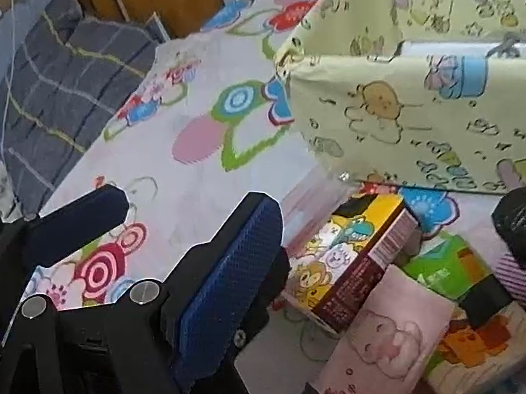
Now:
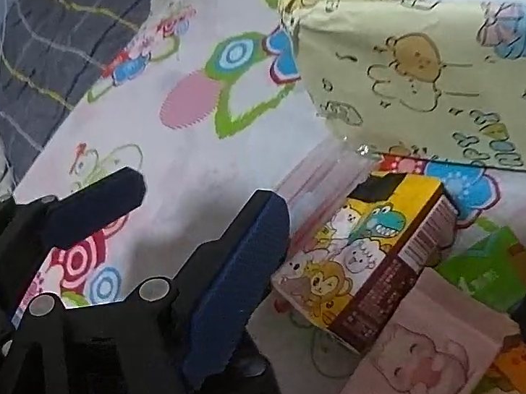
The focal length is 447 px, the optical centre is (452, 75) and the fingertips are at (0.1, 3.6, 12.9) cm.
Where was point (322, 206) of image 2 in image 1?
[311, 222]
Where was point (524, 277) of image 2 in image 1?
[471, 274]
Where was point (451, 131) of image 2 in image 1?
[414, 159]
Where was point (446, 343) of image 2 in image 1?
[404, 323]
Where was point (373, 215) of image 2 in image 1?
[350, 226]
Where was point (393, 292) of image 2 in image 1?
[364, 284]
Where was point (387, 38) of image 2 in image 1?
[357, 86]
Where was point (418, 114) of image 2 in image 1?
[386, 146]
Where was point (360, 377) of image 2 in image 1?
[338, 355]
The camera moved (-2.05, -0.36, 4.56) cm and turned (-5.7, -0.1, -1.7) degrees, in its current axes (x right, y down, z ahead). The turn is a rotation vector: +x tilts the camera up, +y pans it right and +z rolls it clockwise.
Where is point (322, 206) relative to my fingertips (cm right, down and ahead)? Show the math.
In image 1: (311, 222)
Lens distortion: too large to triangulate
Depth ~ 18.8 cm
Right of the camera ~ -5.8 cm
Down from the camera ~ 5.9 cm
From the fingertips = (right, down, depth) - fingertips = (-5.8, 5.9, 18.8) - (0.1, 3.6, 12.9) = (-5.9, 2.3, 5.9) cm
Between the fingers? no
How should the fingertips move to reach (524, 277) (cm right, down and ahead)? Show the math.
In image 1: (471, 274)
Lens distortion: too large to triangulate
Depth ~ 15.3 cm
Right of the camera ~ 2.7 cm
Down from the camera ~ 7.6 cm
From the fingertips = (right, down, depth) - fingertips = (2.7, 7.6, 15.3) - (0.1, 3.6, 12.9) = (2.6, 4.0, 2.4) cm
Between the fingers? no
